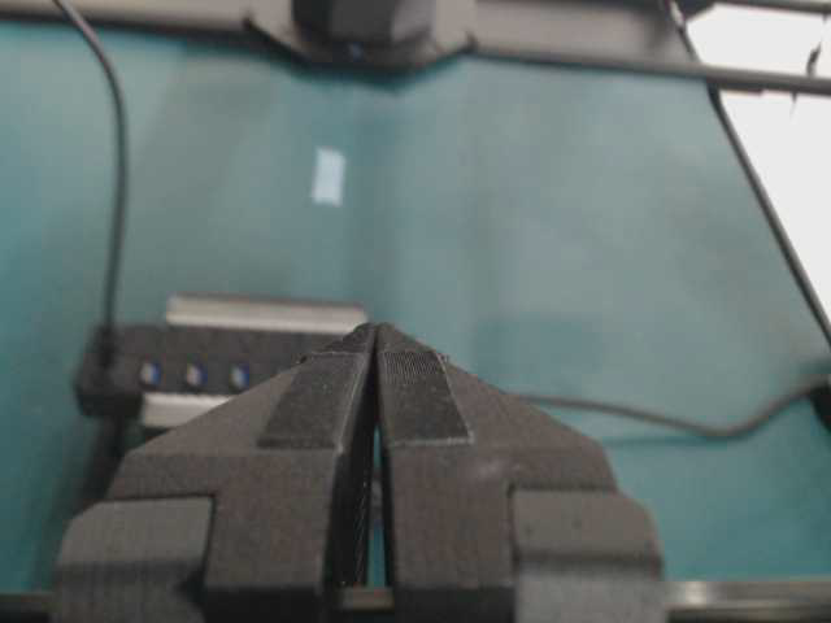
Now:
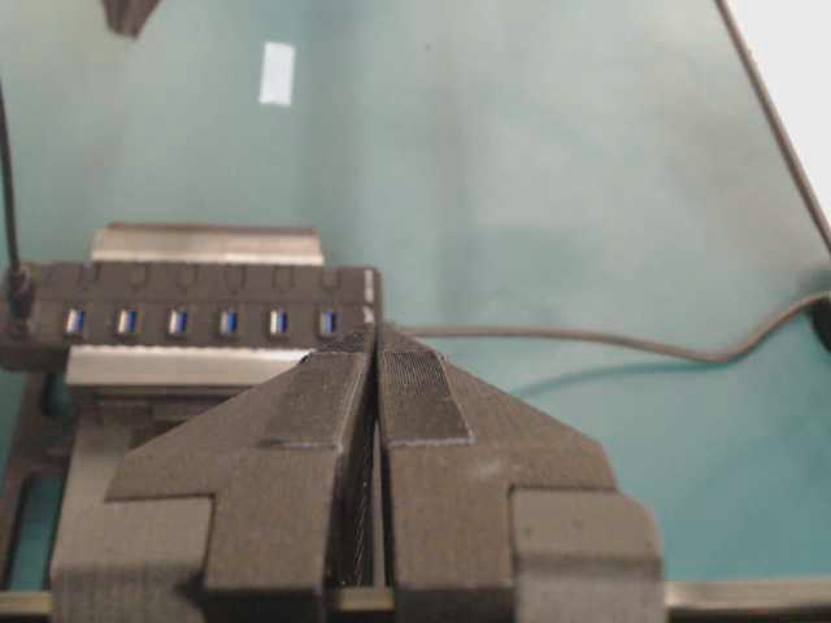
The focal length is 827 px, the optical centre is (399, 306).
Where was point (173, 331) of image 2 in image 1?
[234, 384]
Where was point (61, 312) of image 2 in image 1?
[138, 364]
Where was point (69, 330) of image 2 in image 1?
[143, 379]
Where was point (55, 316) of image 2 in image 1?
[132, 367]
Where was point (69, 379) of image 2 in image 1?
[141, 421]
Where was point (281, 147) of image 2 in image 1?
[329, 238]
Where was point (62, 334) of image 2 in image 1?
[138, 382]
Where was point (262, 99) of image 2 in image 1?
[315, 198]
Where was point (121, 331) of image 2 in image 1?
[189, 382]
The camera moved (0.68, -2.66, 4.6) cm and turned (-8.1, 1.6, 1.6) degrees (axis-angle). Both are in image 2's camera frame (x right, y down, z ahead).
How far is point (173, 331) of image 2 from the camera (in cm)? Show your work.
In image 1: (234, 384)
Lens distortion: small
With the camera's turn undone = (234, 384) rotated by (8.1, -1.6, -1.6) degrees = (211, 272)
Parallax in y = 272 − 331 = -59 px
Pixels from centre = 272 − 306 = -34 px
Depth = (focal length × move down − pixels from centre × move ahead) ÷ parallax = (827 × (-2.66) − (-34) × 4.6) ÷ (-59) = (-2199.82 − (-156.4)) ÷ (-59) = -2043.42 ÷ (-59) = 34.6 cm
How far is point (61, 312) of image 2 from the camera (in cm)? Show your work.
In image 1: (138, 364)
Lens distortion: small
With the camera's turn undone = (138, 364) rotated by (8.1, -1.6, -1.6) degrees = (113, 255)
Parallax in y = 255 − 312 = -57 px
Pixels from centre = 255 − 306 = -51 px
Depth = (focal length × move down − pixels from centre × move ahead) ÷ parallax = (827 × (-2.66) − (-51) × 4.6) ÷ (-57) = (-2199.82 − (-234.6)) ÷ (-57) = -1965.22 ÷ (-57) = 34.5 cm
